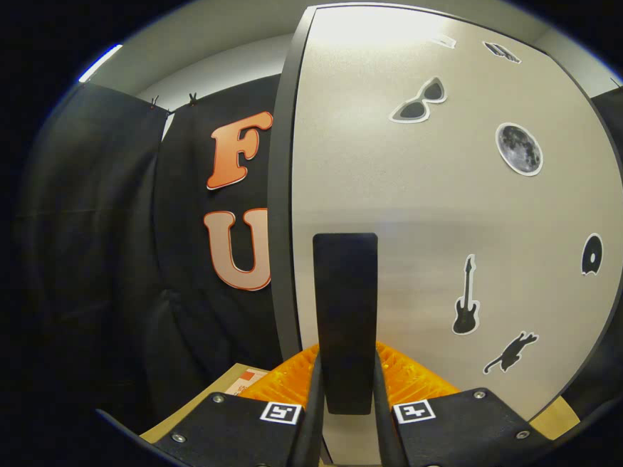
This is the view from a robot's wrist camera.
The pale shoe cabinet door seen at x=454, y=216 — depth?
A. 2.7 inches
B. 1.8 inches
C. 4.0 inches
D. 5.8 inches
D
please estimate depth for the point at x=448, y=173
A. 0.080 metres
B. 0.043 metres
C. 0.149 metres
C
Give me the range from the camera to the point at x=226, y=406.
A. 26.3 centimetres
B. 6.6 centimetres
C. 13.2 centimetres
B
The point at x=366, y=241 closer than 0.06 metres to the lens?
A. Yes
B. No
B
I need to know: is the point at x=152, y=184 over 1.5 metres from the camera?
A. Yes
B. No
B
